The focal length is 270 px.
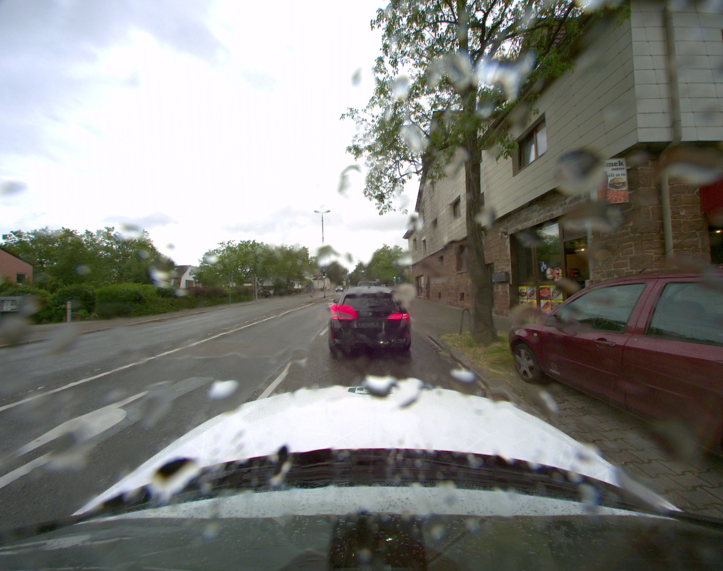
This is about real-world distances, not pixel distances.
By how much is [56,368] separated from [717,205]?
43.3 feet

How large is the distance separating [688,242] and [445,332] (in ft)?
17.2

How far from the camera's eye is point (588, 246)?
6435 mm

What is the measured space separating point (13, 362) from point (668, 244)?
14.1 metres

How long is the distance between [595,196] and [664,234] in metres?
1.40

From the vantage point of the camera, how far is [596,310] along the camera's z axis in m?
2.66

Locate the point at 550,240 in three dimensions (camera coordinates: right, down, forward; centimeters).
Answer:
(631, -147, 930)

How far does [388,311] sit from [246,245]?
2254 inches

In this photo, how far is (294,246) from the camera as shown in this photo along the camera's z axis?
57159 mm

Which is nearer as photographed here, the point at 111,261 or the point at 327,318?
the point at 327,318

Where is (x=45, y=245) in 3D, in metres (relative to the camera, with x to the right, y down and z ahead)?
(-60.53, -7.21, 51.04)

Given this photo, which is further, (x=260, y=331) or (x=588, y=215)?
(x=260, y=331)

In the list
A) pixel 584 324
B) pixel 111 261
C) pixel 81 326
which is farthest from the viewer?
pixel 111 261

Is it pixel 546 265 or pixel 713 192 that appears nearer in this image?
pixel 713 192

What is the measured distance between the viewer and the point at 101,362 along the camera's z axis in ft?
18.6

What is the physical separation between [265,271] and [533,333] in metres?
58.1

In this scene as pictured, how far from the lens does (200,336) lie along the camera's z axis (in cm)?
848

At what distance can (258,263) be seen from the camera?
5547cm

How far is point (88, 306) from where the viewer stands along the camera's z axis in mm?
16999

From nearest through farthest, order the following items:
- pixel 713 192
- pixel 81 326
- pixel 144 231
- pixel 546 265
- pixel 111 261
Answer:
pixel 713 192
pixel 546 265
pixel 81 326
pixel 111 261
pixel 144 231

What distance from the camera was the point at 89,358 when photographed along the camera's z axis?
20.2 feet

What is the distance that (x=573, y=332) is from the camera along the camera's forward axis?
118 inches

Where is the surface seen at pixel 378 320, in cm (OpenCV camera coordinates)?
(24, 75, 556)
